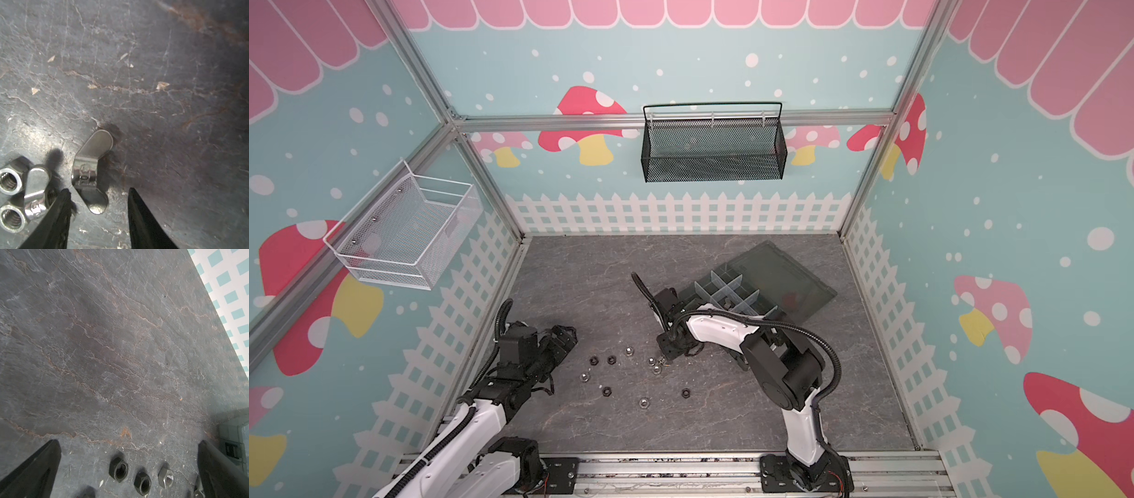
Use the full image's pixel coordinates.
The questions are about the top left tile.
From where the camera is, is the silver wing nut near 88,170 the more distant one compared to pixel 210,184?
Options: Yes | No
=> No
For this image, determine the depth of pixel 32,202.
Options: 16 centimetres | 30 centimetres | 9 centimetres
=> 9 centimetres
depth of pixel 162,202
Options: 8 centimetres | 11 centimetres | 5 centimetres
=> 11 centimetres
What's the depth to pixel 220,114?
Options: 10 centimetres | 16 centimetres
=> 10 centimetres
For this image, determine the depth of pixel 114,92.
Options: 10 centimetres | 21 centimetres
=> 10 centimetres
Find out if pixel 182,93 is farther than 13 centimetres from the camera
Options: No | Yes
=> No
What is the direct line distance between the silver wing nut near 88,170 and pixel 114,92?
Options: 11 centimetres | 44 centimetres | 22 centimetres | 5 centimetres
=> 5 centimetres
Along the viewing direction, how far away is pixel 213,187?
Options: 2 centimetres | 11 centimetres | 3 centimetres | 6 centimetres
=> 11 centimetres
